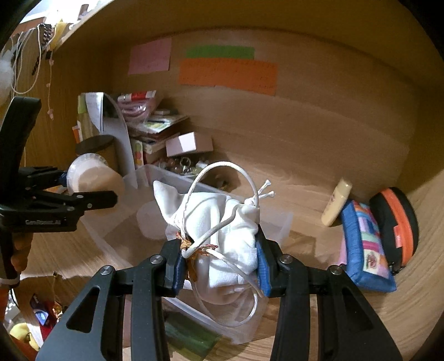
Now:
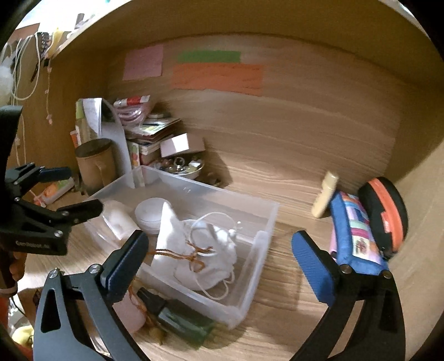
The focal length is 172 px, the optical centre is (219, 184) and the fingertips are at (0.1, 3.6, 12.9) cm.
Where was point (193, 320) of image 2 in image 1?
[196, 335]
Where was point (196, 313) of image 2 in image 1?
[199, 327]
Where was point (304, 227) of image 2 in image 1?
[313, 236]
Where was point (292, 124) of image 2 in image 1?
[305, 126]
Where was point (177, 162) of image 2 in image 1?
[183, 162]
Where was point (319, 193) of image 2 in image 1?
[330, 201]
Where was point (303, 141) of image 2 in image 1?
[316, 145]
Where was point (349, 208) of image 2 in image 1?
[361, 219]
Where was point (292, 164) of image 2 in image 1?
[303, 169]
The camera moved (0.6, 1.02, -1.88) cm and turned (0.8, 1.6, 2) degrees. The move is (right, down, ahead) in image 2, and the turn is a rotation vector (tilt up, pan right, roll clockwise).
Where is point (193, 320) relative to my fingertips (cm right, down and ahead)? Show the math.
In image 1: (196, 335)
Lens distortion: too large to triangulate
Depth by eye: about 12.8 cm
Right of the camera: about -2.5 cm
Down from the camera: about 13.4 cm
From the fingertips = (right, down, depth) - fingertips = (-2.5, 13.4, 12.8) - (0.1, 3.6, 12.9) = (-2.6, 9.8, -0.1) cm
If I closed now, would that point be between the fingertips? no
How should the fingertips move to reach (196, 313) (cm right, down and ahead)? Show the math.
In image 1: (199, 327)
Lens distortion: too large to triangulate
Depth by eye: about 13.8 cm
Right of the camera: about -2.4 cm
Down from the camera: about 13.2 cm
From the fingertips = (right, down, depth) - fingertips = (-2.4, 13.2, 13.8) - (0.1, 3.6, 12.9) = (-2.5, 9.6, 0.9) cm
If I closed now, would that point be between the fingertips? no
